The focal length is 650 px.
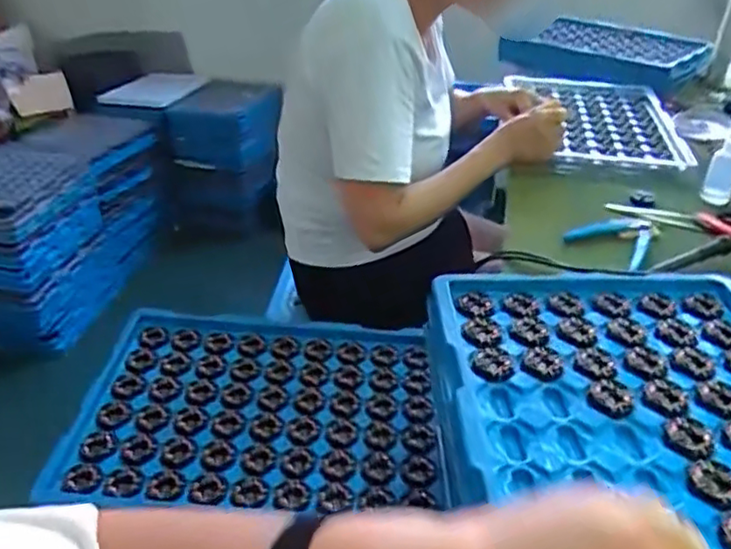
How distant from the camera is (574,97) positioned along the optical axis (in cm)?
116.9

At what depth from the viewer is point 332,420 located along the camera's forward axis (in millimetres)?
656

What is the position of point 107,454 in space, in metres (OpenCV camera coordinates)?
(-0.245, 0.170, 0.612)

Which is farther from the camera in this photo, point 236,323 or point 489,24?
point 489,24

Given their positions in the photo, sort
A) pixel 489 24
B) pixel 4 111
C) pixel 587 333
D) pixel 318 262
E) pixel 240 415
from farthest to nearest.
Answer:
pixel 4 111
pixel 489 24
pixel 318 262
pixel 240 415
pixel 587 333

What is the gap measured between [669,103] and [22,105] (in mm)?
1989

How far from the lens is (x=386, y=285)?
118.3cm

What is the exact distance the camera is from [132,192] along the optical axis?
82.82 inches

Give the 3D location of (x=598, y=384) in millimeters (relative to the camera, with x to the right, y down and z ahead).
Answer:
(172, 81, 476)

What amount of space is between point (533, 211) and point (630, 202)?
145mm

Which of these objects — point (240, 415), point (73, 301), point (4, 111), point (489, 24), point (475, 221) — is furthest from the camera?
point (4, 111)

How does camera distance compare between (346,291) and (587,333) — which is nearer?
(587,333)

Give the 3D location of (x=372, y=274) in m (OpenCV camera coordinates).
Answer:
(0.013, -0.001, 1.159)

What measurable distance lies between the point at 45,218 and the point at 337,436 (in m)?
1.334

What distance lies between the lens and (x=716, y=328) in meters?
0.535

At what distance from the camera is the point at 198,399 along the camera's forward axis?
67.2cm

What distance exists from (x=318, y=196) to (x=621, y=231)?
39.9cm

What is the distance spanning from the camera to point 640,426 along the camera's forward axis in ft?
1.457

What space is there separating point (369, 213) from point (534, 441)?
0.517m

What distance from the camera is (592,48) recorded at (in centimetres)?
137.6

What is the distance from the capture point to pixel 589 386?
477mm

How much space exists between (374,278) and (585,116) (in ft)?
1.486
